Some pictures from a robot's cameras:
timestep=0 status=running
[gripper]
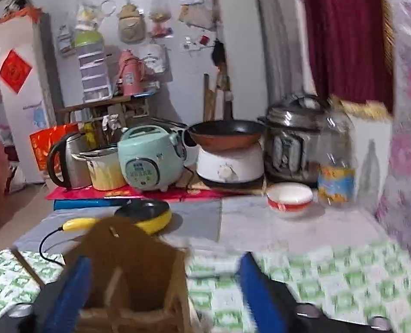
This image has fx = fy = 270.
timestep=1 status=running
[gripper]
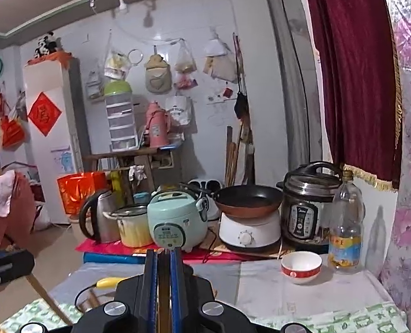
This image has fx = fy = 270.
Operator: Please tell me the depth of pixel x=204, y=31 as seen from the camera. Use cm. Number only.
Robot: 224.8
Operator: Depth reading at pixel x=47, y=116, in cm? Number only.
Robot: 219.8
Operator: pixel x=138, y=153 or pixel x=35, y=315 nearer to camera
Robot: pixel x=35, y=315
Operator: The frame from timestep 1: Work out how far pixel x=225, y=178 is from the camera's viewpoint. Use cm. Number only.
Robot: 249.0
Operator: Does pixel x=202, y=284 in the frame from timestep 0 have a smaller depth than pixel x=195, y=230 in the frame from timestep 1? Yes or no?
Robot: Yes
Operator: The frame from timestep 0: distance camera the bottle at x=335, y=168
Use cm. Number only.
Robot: 63.0
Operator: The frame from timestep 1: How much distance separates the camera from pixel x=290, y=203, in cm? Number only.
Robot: 87.9
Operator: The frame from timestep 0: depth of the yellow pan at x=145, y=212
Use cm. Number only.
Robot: 65.6
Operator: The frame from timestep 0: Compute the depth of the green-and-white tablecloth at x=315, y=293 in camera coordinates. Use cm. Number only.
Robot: 36.7
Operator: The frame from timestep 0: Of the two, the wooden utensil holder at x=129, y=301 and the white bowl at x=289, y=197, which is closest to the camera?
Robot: wooden utensil holder
